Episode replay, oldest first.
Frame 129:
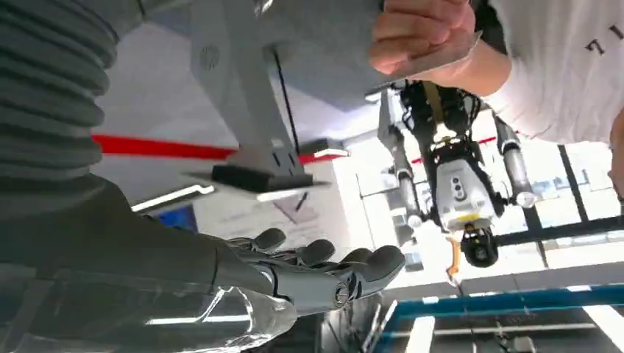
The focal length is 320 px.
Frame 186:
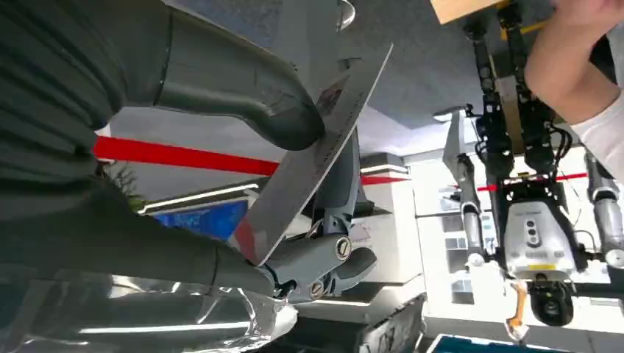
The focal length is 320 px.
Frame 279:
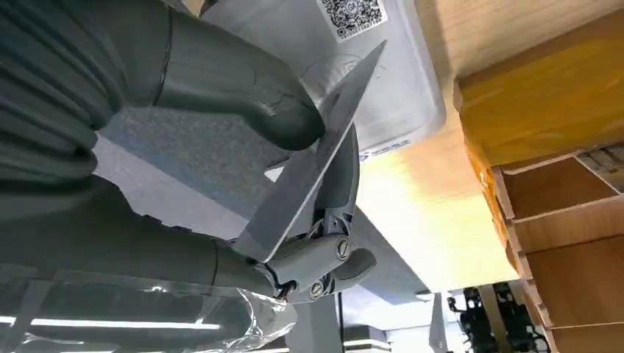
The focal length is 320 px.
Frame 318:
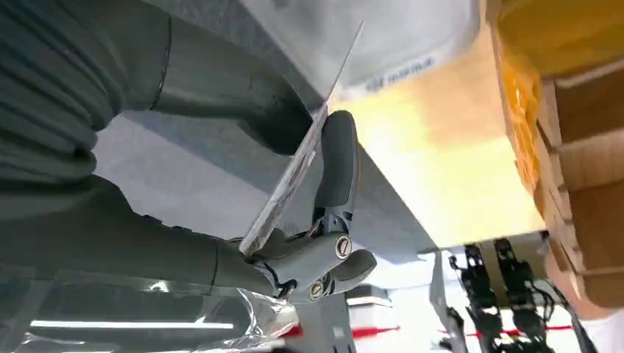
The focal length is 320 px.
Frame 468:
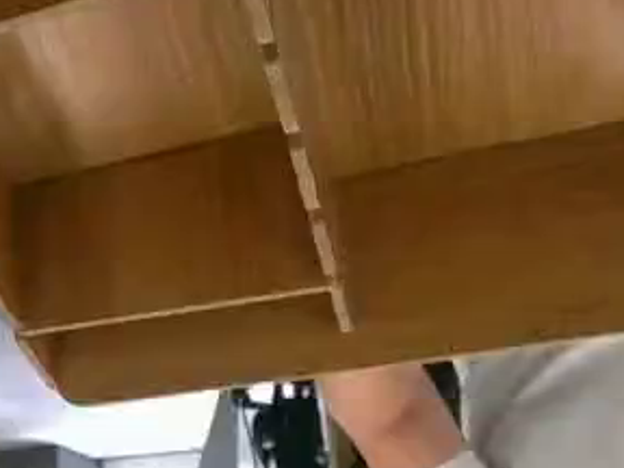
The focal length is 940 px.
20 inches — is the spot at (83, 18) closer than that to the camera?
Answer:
Yes.
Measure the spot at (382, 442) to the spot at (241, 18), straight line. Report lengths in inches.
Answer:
27.6 inches.
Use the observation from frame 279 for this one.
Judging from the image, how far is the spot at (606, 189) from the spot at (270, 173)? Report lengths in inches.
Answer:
56.3 inches.
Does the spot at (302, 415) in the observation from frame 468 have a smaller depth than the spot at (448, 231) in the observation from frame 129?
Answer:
No.
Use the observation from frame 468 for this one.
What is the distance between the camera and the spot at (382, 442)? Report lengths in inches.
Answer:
35.9 inches.
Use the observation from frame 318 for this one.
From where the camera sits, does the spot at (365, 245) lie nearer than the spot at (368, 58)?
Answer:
No.
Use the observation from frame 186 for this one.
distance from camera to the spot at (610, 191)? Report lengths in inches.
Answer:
54.9 inches.
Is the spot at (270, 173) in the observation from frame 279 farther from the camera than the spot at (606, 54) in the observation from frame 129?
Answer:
Yes.
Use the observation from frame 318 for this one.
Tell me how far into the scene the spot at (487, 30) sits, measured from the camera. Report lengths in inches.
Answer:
7.4 inches.
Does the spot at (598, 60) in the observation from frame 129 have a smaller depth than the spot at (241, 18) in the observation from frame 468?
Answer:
No.
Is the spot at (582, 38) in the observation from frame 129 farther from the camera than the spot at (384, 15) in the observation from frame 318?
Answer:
Yes.
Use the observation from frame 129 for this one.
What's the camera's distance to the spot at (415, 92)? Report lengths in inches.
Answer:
75.6 inches.
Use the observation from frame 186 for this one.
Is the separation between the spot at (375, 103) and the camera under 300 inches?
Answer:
Yes.
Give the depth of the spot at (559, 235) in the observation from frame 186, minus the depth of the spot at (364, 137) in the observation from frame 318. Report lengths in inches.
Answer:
47.2 inches.
